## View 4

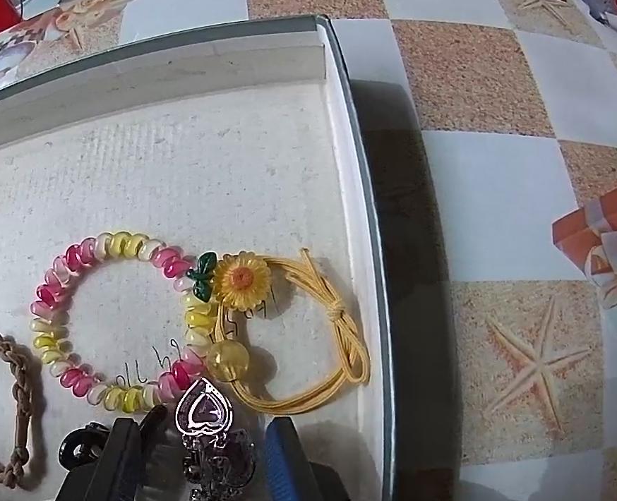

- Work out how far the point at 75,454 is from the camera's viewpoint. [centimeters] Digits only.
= 11.2
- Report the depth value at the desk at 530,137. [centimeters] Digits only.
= 16.7
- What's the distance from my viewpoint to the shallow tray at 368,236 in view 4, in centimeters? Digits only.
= 12.3
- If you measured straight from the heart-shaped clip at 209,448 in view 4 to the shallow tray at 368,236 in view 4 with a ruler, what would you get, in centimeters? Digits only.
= 7.8
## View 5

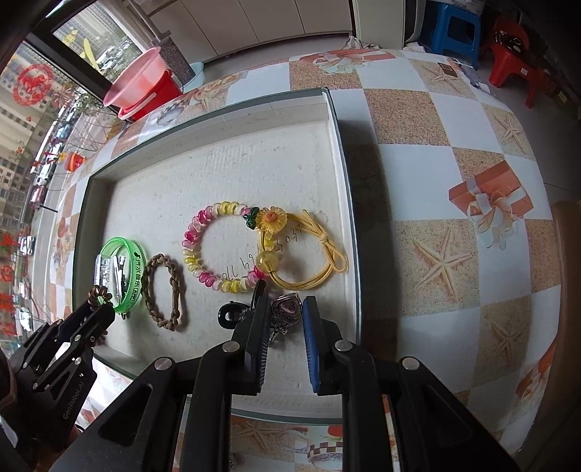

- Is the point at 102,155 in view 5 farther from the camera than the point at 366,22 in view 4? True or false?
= true
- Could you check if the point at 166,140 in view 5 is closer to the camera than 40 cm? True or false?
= true
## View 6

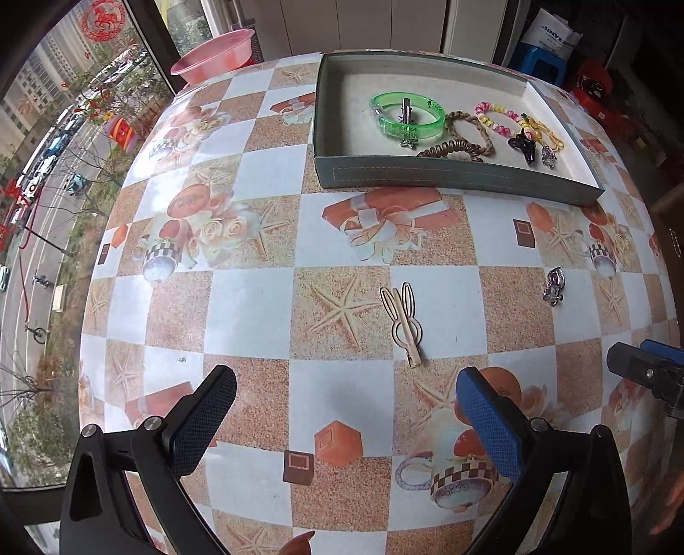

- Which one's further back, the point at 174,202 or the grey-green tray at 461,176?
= point at 174,202
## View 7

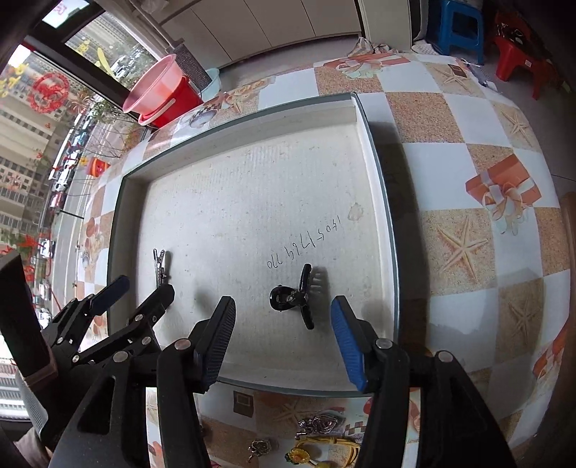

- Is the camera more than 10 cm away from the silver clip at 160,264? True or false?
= true
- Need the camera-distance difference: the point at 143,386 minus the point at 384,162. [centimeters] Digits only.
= -9.2
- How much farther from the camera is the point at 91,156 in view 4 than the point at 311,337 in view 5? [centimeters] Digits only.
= 8.5
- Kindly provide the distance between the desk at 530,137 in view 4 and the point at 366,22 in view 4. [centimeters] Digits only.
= 8.8
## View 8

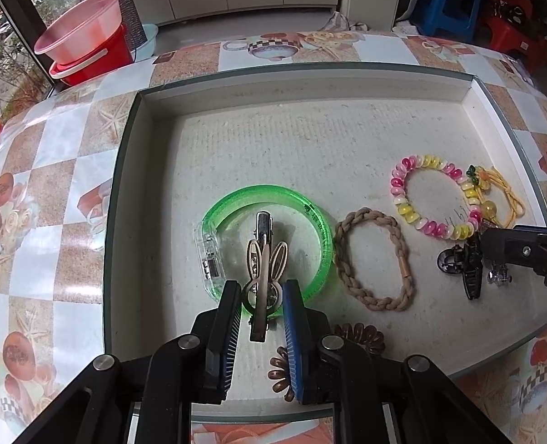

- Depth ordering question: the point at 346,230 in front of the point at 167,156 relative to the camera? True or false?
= true
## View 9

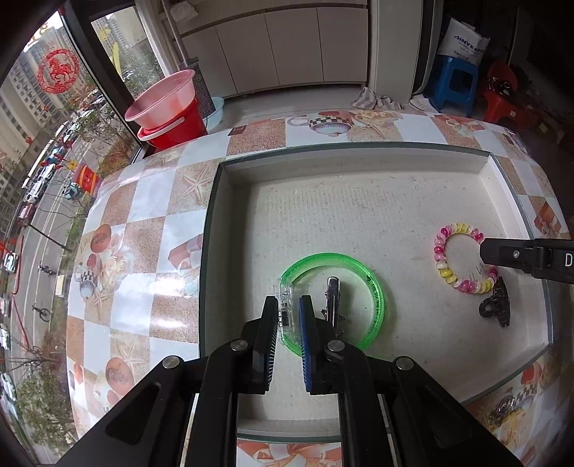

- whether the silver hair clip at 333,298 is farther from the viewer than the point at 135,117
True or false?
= false
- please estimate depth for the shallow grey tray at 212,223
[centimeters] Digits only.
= 16.1
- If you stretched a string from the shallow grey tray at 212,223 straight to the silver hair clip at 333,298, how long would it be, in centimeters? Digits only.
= 10.4
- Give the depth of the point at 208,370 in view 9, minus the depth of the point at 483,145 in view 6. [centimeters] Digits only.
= -14.3
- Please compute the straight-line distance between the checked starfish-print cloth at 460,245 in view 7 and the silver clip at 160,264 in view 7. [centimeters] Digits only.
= 26.7
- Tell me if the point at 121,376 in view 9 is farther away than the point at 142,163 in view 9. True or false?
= false
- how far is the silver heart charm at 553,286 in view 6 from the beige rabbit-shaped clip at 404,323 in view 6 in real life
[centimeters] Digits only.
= 12.9
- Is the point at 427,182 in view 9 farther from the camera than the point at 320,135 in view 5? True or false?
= true
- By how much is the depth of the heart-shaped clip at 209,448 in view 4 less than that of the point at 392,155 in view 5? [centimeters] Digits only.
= 2.2
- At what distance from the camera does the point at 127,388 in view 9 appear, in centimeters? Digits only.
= 14.0
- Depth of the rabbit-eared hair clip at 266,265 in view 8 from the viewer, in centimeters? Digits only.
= 13.8
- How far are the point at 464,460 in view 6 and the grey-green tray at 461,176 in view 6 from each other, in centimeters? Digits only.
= 20.6
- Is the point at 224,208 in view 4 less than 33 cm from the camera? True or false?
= true
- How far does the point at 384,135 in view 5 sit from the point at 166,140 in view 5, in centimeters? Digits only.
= 18.8
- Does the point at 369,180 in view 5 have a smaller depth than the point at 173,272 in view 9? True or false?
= true
